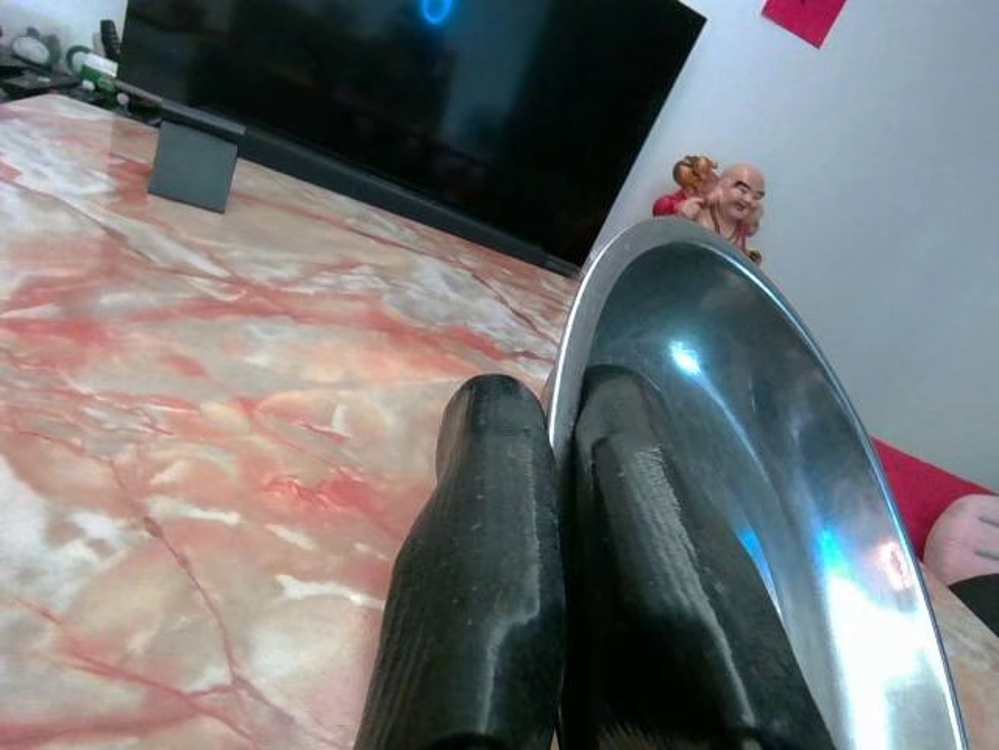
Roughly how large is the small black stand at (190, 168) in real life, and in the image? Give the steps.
True size ≈ 8.5 cm
Endpoints: (182, 201), (204, 113)
Apparent size = √((204 − 182)² + (201 − 113)²) = 91 px
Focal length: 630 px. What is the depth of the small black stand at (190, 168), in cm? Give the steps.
Distance = focal length × true size / apparent size = 630 × 8.5 / 91 = 58.8 cm
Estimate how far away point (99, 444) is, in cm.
28.4
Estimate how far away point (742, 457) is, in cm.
19.9
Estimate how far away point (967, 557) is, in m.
0.908
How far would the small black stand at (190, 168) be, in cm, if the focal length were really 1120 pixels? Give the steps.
Distance = focal length × true size / apparent size = 1120 × 8.5 / 91 = 104.6 cm
